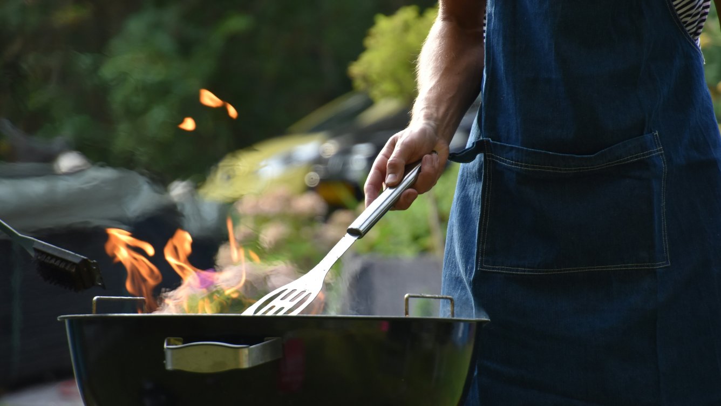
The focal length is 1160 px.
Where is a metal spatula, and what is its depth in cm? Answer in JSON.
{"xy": [317, 275], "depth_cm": 141.0}
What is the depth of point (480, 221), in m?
1.551
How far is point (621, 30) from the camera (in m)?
1.508
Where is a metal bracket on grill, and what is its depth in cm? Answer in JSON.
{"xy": [218, 356], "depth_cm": 122.7}
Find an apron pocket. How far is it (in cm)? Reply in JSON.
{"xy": [574, 209], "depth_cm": 149.5}
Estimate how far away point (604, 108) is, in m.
1.499
